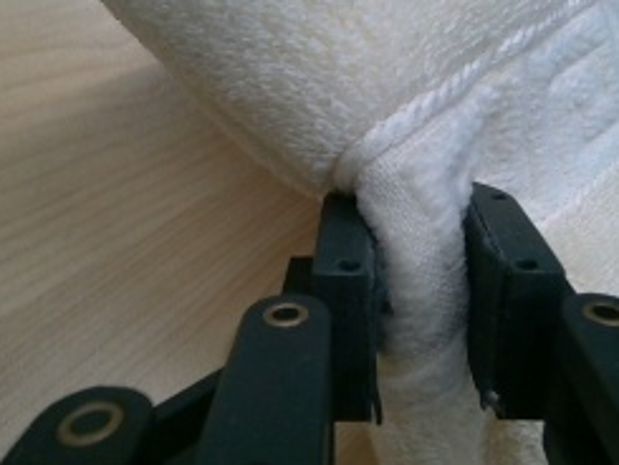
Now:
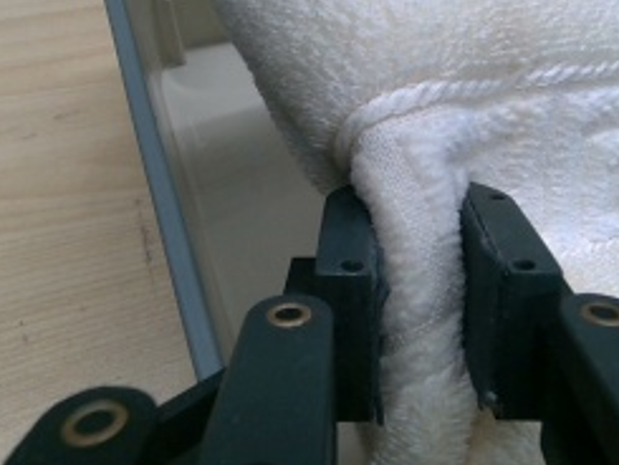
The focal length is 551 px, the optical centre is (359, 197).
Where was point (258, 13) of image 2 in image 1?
moved
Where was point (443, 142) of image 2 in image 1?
moved
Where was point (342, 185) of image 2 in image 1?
moved
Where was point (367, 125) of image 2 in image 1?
moved
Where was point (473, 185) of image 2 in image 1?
moved
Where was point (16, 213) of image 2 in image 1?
out of view
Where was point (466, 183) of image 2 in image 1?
moved
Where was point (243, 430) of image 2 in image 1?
on the gripper
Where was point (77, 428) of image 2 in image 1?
on the gripper
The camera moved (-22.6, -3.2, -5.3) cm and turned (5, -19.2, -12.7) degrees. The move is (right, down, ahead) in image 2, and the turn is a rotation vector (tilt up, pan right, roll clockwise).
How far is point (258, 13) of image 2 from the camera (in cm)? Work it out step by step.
Same point in image 1: it moved, so can't triangulate
Depth: about 9.6 cm
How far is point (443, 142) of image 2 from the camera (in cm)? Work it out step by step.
Same point in image 1: it moved, so can't triangulate
Depth: about 9.6 cm
